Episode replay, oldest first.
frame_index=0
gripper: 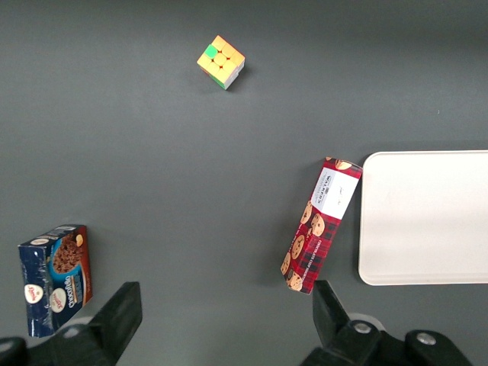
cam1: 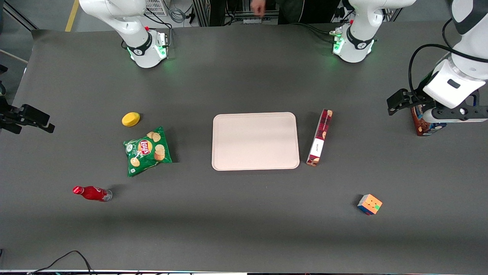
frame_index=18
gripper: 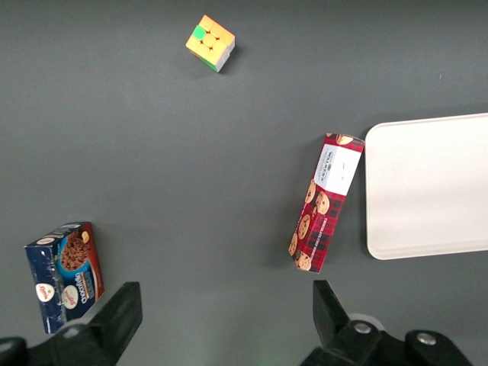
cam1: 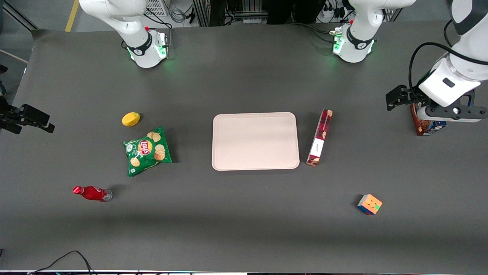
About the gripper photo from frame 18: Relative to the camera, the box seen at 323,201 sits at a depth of 476 mm.
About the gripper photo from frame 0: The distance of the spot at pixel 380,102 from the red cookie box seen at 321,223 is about 256 mm.
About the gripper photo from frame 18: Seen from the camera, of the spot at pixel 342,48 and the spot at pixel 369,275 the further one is the spot at pixel 369,275.
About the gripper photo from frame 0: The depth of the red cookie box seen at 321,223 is 484 mm.
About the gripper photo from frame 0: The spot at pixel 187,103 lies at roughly 541 mm from the camera.
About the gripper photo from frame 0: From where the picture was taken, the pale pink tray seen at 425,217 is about 572 mm away.
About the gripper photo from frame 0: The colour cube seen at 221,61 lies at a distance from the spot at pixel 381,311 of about 571 mm.
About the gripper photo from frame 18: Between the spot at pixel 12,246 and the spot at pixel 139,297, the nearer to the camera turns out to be the spot at pixel 139,297.
